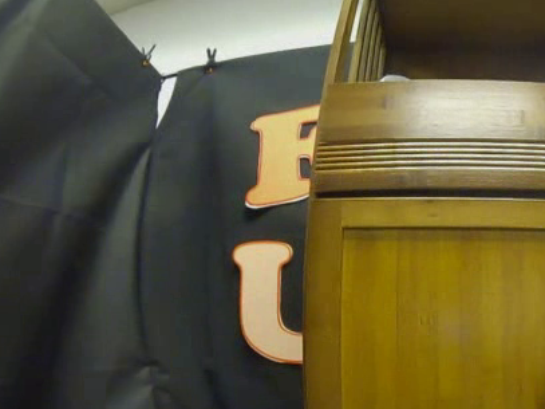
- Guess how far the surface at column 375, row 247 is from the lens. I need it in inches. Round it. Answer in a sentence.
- The surface at column 375, row 247 appears at a camera distance of 15 in.
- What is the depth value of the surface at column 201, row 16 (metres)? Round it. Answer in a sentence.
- The camera sees the surface at column 201, row 16 at a depth of 1.68 m.
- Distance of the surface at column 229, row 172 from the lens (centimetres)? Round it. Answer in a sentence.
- Along the camera's viewing axis, the surface at column 229, row 172 is 125 cm out.
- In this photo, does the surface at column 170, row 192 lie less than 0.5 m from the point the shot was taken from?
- No
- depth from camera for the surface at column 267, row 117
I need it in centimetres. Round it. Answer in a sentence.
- The surface at column 267, row 117 has a depth from the camera of 125 cm.
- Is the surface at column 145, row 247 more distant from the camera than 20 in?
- Yes
